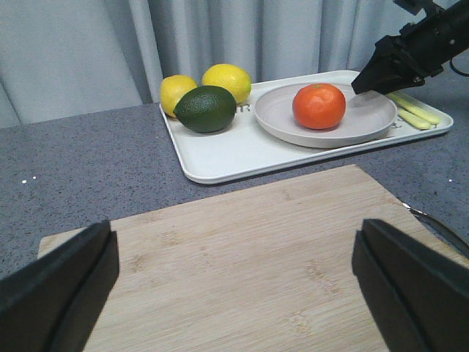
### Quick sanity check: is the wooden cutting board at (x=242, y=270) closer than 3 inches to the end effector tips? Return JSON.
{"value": false}

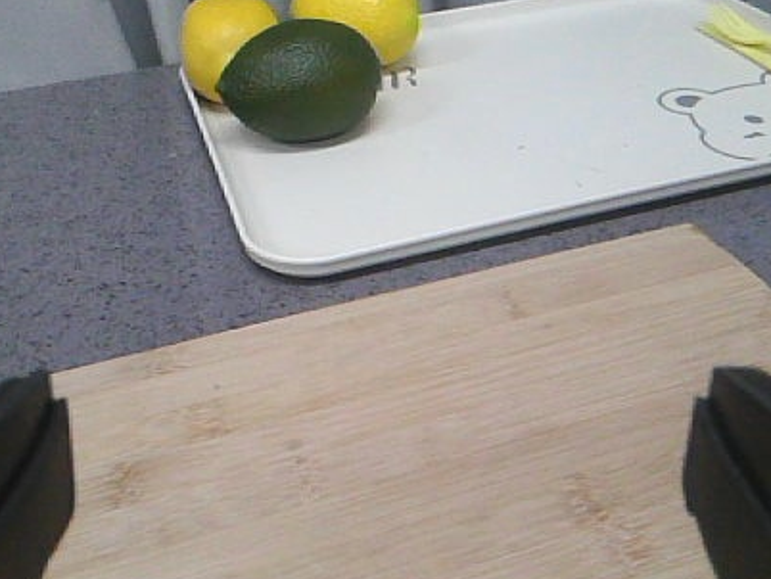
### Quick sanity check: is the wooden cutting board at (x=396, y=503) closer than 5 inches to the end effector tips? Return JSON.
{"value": false}

